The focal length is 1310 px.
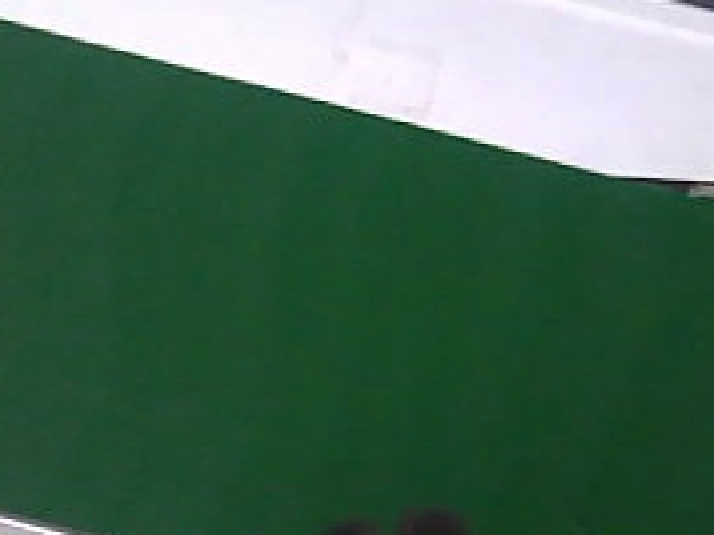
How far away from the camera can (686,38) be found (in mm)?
519

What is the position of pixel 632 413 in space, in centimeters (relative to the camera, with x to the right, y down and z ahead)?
(6.7, 3.5, 31.5)

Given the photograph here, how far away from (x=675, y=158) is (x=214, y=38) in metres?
0.175

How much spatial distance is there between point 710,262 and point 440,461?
101mm

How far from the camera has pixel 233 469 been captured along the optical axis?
29.2 centimetres

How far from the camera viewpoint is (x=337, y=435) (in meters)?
0.301

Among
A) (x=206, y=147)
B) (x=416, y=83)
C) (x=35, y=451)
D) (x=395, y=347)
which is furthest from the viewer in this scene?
(x=416, y=83)

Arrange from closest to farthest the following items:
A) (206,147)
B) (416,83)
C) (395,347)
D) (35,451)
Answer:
(35,451) → (395,347) → (206,147) → (416,83)

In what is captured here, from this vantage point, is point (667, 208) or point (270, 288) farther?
point (667, 208)

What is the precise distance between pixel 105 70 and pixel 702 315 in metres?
0.175

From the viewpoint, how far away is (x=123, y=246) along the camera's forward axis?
32.9 centimetres

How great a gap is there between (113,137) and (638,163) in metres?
0.204

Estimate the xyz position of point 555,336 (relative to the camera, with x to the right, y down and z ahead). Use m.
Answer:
(0.050, 0.017, 0.327)

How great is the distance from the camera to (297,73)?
48.0 centimetres

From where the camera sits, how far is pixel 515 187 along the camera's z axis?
35.8 centimetres

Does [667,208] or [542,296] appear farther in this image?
[667,208]

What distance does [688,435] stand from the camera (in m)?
0.313

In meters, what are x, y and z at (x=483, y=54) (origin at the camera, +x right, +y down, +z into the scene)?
(0.048, -0.081, 0.498)

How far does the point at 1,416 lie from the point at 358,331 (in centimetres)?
8.6

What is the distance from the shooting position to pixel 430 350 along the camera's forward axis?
1.052 ft

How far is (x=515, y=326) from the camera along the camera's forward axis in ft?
1.076

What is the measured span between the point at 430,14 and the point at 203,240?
210mm

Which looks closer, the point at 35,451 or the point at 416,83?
the point at 35,451
